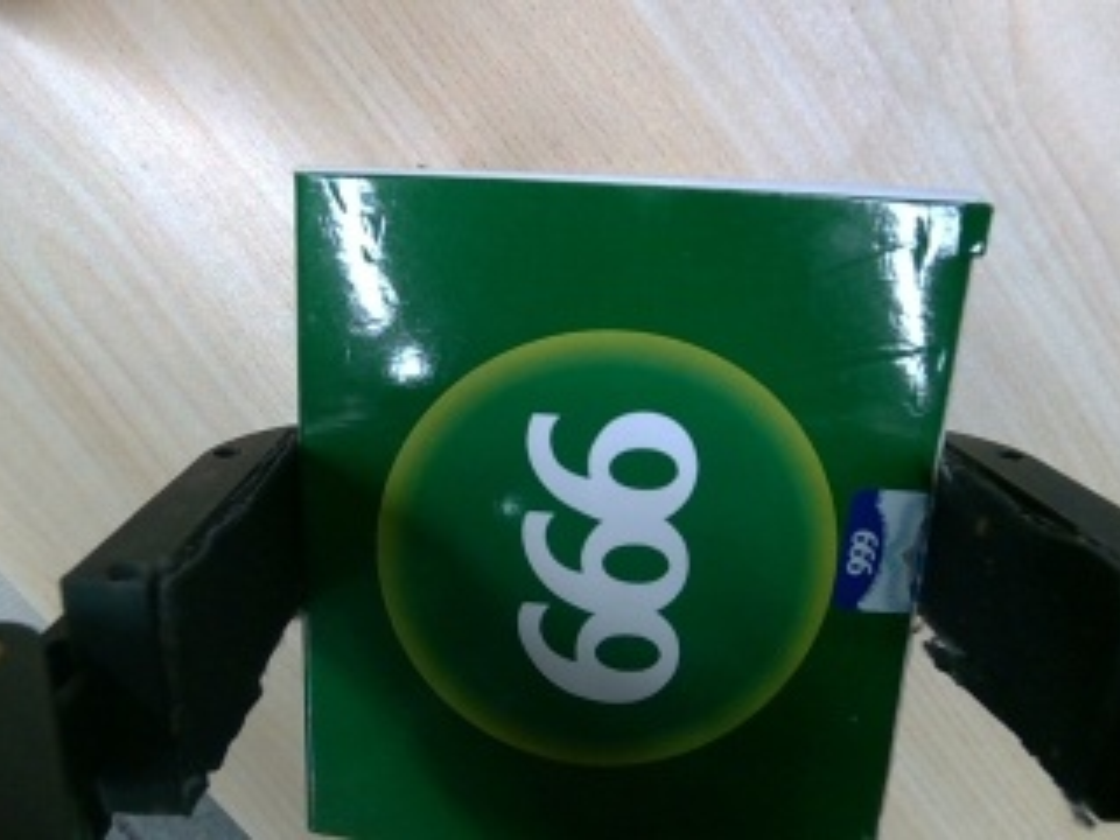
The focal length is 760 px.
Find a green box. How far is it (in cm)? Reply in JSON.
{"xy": [624, 365], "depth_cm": 8.4}
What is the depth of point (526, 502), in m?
0.088
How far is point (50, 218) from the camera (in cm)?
16.0
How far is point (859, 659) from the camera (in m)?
0.090
